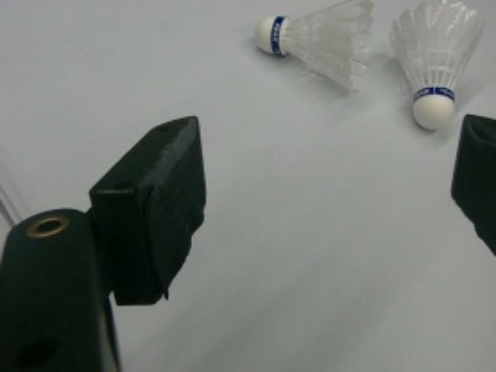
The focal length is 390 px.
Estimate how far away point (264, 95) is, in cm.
26.1
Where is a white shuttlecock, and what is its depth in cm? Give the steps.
Pixel: (436, 34)
Endpoints: (392, 47), (461, 72)
Apparent size = √((461 − 392)² + (72 − 47)²) = 73 px
Physical size ≈ 5.2 cm
Distance = focal length × physical size / apparent size = 390 × 5.2 / 73 = 27.8 cm
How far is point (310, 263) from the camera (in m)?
0.193
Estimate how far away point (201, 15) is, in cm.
30.7
